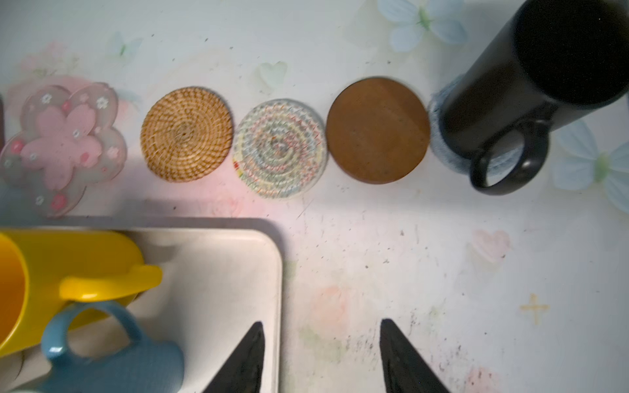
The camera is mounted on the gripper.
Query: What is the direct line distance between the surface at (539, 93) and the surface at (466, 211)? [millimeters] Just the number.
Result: 121
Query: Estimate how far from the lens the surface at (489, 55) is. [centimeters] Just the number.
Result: 16.3
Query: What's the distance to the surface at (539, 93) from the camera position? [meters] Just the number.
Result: 0.138
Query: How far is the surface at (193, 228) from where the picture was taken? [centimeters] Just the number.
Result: 24.1
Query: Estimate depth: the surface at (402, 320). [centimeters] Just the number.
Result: 22.2
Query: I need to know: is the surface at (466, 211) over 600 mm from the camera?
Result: no
